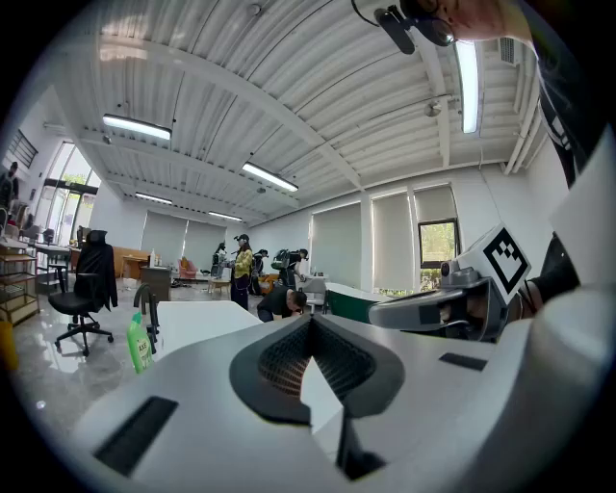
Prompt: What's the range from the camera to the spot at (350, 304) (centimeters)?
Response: ~210 cm.

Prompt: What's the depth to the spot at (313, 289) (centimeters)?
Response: ~242 cm.

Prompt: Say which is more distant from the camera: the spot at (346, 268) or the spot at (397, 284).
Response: The spot at (346, 268).

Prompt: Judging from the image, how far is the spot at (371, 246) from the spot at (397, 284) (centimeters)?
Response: ~88 cm.

